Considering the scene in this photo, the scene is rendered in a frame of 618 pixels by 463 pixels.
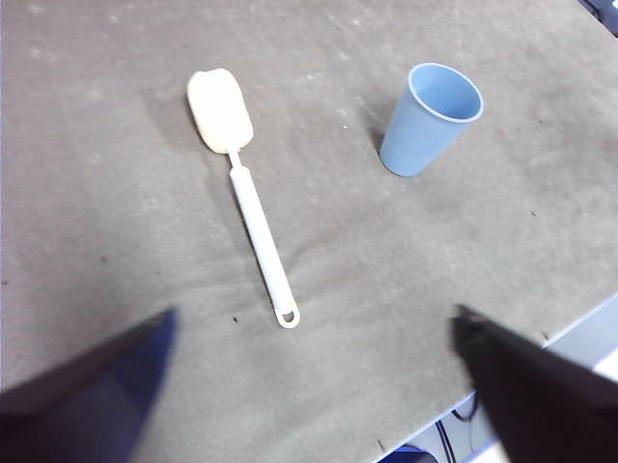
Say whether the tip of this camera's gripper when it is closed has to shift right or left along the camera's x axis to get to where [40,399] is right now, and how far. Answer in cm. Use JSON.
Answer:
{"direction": "left", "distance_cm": 5.1}

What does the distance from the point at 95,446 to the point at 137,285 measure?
0.30 m

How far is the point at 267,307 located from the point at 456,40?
557 millimetres

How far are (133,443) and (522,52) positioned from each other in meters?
0.82

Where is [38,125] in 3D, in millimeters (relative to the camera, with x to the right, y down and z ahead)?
(-267, -102, 423)

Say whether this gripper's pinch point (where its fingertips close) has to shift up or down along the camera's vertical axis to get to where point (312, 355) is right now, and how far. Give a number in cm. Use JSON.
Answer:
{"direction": "down", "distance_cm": 7.9}

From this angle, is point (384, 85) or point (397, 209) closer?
point (397, 209)

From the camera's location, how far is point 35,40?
474 mm

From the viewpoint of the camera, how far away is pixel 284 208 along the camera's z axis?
1.465 feet

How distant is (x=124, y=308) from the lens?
35.5cm

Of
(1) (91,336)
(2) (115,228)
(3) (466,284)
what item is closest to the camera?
(1) (91,336)

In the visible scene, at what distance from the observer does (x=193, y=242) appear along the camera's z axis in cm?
40.3

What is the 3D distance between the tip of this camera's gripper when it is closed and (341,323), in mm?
273

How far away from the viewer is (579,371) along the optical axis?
3.60 inches

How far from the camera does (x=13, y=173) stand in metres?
0.39

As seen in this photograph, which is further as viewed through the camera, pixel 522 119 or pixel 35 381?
pixel 522 119

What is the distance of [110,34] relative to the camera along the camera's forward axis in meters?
0.51

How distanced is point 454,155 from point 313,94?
7.70 inches

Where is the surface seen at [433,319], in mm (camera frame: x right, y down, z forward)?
(113, 85, 427)

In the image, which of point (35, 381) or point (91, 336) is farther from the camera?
point (91, 336)

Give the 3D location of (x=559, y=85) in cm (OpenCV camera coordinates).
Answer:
(39.6, -24.0, 71.8)

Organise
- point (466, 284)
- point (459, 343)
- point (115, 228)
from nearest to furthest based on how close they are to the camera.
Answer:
point (459, 343) < point (115, 228) < point (466, 284)

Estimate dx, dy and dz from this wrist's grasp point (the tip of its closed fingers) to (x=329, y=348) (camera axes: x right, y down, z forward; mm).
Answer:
(12, 75, 251)

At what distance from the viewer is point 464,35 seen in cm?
72.1

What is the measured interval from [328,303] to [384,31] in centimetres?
46.3

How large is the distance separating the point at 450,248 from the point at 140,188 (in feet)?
1.06

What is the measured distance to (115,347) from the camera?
103 millimetres
